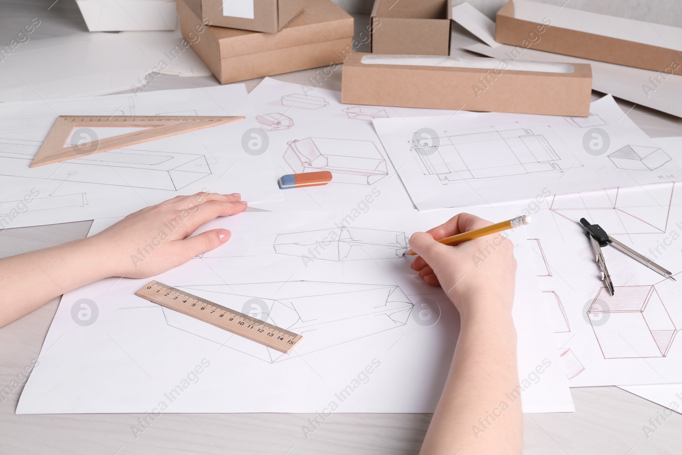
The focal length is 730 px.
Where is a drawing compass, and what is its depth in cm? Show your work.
Pixel: (608, 239)
Edges: (580, 223), (676, 280)
Apparent size = √((676 − 580)² + (280 − 223)²) = 112 px
True size ≈ 10.5 cm
Depth = focal length × true size ÷ apparent size = 730 × 10.5 ÷ 112 = 68.4 cm
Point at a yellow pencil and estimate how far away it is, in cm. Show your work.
Pixel: (483, 231)
Edges: (405, 253), (530, 218)
Apparent size = √((530 − 405)² + (253 − 218)²) = 130 px
True size ≈ 10.9 cm
Depth = focal length × true size ÷ apparent size = 730 × 10.9 ÷ 130 = 61.2 cm
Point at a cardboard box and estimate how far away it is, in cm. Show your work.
Pixel: (468, 88)
Edges: (343, 82), (588, 94)
Apparent size = √((588 − 343)² + (94 − 82)²) = 245 px
True size ≈ 30.0 cm
Depth = focal length × true size ÷ apparent size = 730 × 30.0 ÷ 245 = 89.4 cm
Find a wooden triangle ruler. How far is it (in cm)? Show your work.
Pixel: (117, 142)
Edges: (41, 146), (244, 117)
Apparent size = √((244 − 41)² + (146 − 117)²) = 205 px
True size ≈ 23.7 cm
Depth = focal length × true size ÷ apparent size = 730 × 23.7 ÷ 205 = 84.4 cm
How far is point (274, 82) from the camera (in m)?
0.975
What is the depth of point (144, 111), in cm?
89.0
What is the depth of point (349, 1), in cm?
118.8
